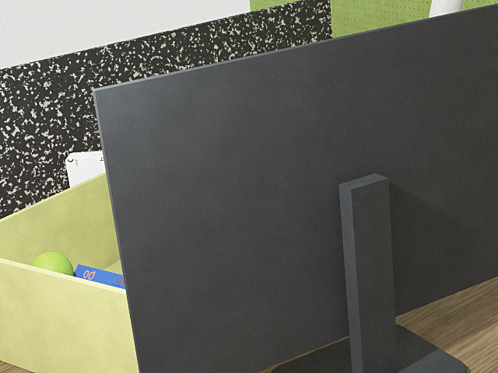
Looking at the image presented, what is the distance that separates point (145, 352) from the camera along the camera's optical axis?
0.960 metres

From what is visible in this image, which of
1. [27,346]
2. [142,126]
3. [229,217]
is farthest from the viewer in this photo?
[27,346]

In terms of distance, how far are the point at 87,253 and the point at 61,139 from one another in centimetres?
53.4

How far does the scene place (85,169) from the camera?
63.65 inches

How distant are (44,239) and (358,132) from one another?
63.0 centimetres

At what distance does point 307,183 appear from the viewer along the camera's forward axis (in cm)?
101.3

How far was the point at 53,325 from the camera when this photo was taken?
1170mm

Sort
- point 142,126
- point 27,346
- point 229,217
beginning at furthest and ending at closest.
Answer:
point 27,346 → point 229,217 → point 142,126

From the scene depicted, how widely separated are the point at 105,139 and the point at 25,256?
586 mm

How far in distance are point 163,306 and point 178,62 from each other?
126.8 centimetres

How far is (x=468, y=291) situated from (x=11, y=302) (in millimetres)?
685

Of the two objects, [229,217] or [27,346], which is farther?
[27,346]

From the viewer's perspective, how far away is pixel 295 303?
1.048 meters

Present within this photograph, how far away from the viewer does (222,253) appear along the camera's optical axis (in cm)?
97.8

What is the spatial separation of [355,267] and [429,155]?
0.177m

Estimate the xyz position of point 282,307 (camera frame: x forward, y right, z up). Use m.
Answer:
(1.039, 0.040, -0.146)

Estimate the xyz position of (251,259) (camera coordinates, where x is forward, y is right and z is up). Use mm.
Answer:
(1000, 3, -85)

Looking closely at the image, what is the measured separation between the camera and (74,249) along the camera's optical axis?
1.481 metres

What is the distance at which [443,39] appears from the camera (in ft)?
3.478

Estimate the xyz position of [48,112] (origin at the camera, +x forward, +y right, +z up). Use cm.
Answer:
(193.6, -44.9, 16.7)

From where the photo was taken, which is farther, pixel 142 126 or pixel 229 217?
pixel 229 217

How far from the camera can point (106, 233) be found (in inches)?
60.63
